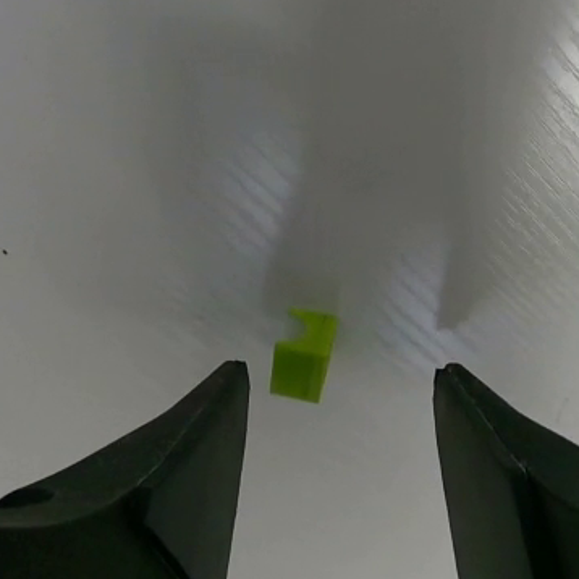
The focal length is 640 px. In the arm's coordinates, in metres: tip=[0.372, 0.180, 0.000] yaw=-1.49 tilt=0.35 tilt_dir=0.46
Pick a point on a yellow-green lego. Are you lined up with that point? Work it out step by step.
Yellow-green lego: at (301, 361)
Spot straight below the gripper: (348, 333)
Gap right in the image ≈ -0.010 m
Gap up in the image ≈ 0.000 m
Image right, in the arm's axes = (cos(yaw), sin(yaw)) = (cos(-1.49), sin(-1.49)) = (0.081, -0.997)
Image up, in the arm's axes = (-sin(yaw), cos(yaw)) = (0.997, 0.081)
Move = gap right × image right + gap up × image up = -0.010 × (0.081, -0.997) + 0.000 × (0.997, 0.081) = (-0.001, 0.010) m
Goal = tip + move = (0.372, 0.180) + (-0.001, 0.010) = (0.371, 0.190) m
Length of the move = √((-0.001)² + 0.010²) = 0.010 m
Lined up (within 0.02 m)? 0.010 < 0.02, so yes
